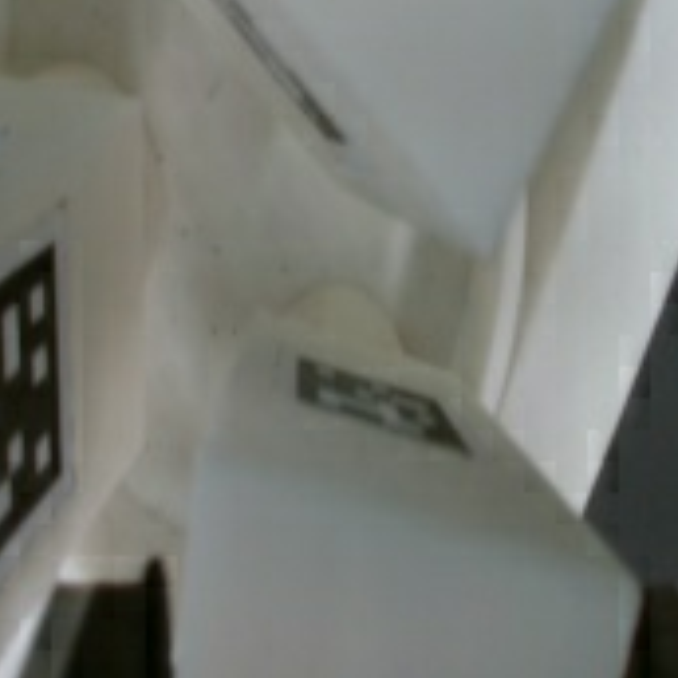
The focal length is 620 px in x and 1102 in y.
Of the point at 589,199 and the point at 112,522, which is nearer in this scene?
the point at 589,199

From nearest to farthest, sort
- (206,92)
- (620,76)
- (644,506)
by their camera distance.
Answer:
1. (620,76)
2. (206,92)
3. (644,506)

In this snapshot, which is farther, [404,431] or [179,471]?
[179,471]

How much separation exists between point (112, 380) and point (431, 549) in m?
0.065

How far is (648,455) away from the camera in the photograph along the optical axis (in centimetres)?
15.0

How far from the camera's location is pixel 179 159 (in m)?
0.125

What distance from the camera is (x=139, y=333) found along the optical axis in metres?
0.109

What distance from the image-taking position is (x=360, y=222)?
128 mm

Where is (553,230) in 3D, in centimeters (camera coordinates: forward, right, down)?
(10.9, 3.8, -1.1)

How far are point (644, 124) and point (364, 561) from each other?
75mm

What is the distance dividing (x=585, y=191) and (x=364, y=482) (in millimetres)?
65

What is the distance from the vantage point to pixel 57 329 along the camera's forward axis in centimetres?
8.8

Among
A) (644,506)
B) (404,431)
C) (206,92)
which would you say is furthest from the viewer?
(644,506)

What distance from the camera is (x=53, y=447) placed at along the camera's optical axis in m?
0.088

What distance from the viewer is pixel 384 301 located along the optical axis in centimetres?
13.0

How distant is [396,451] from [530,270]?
0.056 m

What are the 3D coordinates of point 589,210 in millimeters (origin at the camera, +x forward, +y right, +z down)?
(106, 43, -12)

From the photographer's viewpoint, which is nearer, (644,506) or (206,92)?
(206,92)

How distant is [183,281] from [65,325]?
4.1 centimetres

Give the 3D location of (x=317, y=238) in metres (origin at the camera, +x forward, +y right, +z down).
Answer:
(0.129, -0.005, -0.012)

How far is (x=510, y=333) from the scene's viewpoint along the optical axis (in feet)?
0.360

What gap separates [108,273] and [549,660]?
0.073m

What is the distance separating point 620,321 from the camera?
4.33 inches
